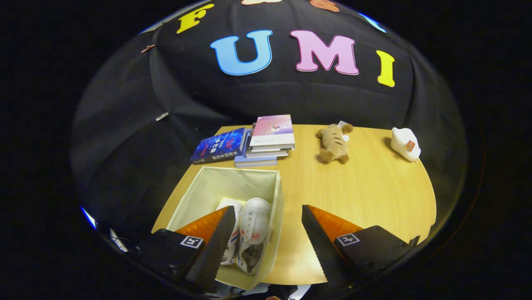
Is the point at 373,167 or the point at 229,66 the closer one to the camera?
the point at 373,167

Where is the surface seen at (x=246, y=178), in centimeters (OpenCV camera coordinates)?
(-5.2, 5.7, 29.3)

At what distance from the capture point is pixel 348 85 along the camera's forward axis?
1.742ft

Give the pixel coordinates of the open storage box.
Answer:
(272, 216)

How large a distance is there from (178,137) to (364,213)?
107.3cm

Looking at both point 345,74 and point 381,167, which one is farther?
point 345,74

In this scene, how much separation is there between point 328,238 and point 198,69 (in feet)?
2.902

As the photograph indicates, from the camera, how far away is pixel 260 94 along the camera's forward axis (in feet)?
2.112

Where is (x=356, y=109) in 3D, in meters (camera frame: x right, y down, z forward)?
(0.495, -0.303, 0.621)

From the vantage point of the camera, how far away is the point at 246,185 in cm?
31.2

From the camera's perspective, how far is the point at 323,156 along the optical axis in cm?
46.1

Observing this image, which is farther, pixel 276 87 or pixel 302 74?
pixel 276 87

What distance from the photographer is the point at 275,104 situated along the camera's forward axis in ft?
2.224

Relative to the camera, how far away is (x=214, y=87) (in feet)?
2.043

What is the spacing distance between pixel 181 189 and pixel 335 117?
86.7 centimetres

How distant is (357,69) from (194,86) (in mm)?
910

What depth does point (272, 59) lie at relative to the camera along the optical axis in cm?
49.0

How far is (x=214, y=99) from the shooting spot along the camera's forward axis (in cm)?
68.2
